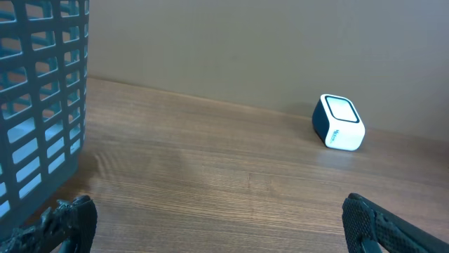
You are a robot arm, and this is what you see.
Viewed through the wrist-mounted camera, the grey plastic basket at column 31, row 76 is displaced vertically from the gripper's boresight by 3 cm up.
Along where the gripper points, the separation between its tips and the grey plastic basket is 11 cm.
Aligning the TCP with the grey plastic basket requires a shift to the left.
